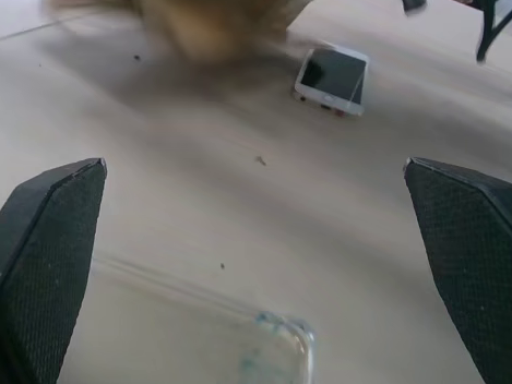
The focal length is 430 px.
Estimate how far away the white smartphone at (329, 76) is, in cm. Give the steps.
Actual span ≈ 5.3 cm
Edges: (301, 69), (363, 86)
Span in pixels = √((363 - 301)² + (86 - 69)²) = 64 px
Depth = focal length × actual span / span in pixels = 430 × 5.3 / 64 = 35.6 cm
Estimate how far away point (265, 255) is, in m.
0.207
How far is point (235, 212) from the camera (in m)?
0.226
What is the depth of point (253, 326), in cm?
17.6
